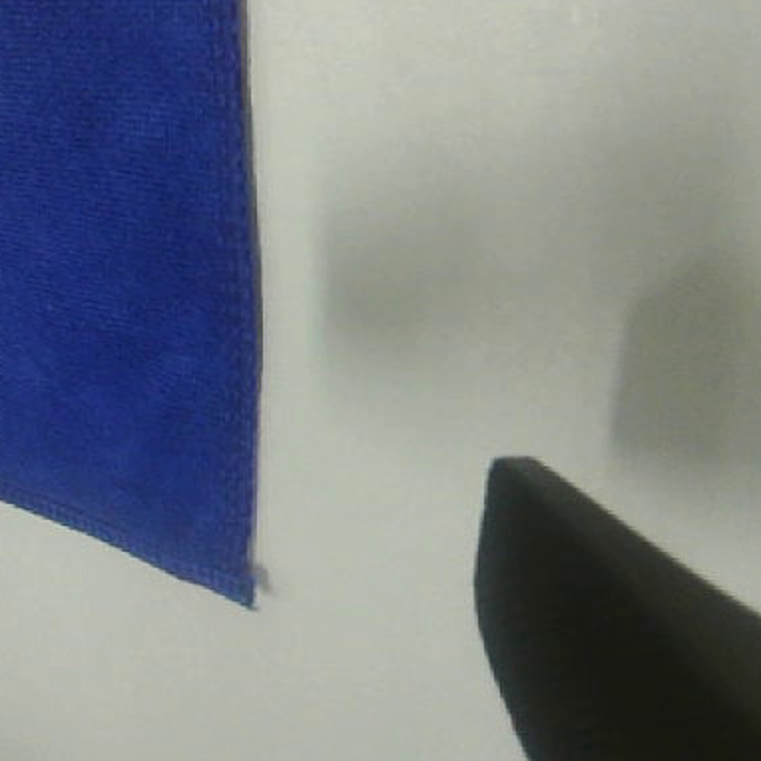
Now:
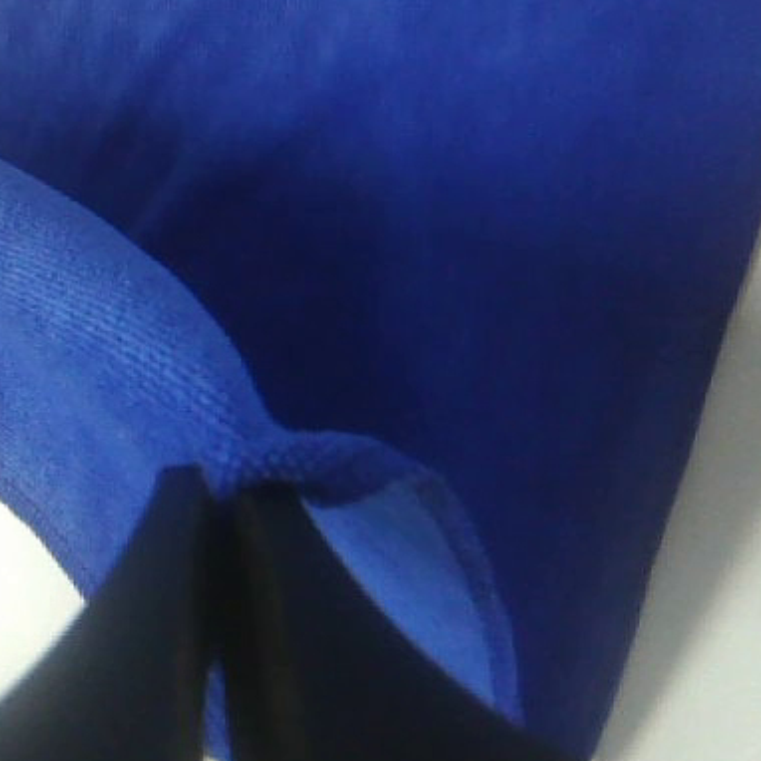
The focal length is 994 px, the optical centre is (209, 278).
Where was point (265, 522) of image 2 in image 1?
on the gripper
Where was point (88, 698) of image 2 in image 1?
on the gripper
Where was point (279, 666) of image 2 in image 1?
on the gripper
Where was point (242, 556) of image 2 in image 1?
on the gripper
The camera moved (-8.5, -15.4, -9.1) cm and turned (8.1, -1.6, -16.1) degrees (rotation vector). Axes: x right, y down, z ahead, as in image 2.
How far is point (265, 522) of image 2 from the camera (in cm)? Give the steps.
Match in image 1: it moves with the camera, so can't triangulate
Depth ≈ 9.8 cm
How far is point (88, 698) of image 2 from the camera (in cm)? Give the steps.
Match in image 1: it moves with the camera, so can't triangulate
Depth ≈ 7.0 cm
